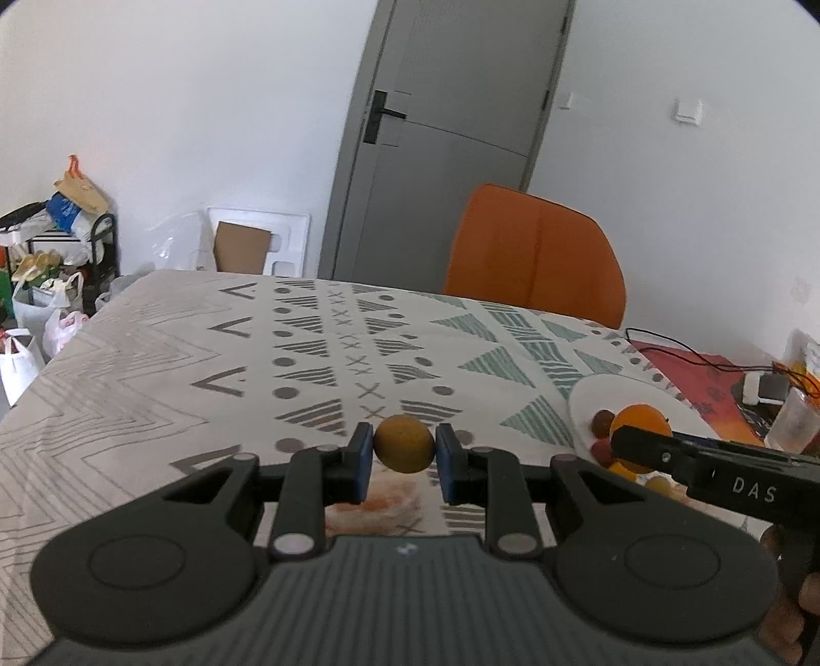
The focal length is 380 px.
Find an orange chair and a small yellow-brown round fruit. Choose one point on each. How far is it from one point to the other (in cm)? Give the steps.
Orange chair: pixel (533, 256), depth ≈ 81.6 cm
Small yellow-brown round fruit: pixel (404, 443), depth ≈ 13.6 cm
Gap across the image ≈ 37.0 cm
Depth gap = 81.6 − 13.6 = 68.0 cm
Straight-line distance = √(gap across the image² + depth gap²) = √(37.0² + 68.0²) = 77.4 cm
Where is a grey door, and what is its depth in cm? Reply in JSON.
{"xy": [451, 139], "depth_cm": 150.2}
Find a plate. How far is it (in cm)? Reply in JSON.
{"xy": [590, 400], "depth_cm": 31.8}
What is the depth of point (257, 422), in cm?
24.1
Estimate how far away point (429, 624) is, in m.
0.042
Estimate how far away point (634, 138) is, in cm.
102.0
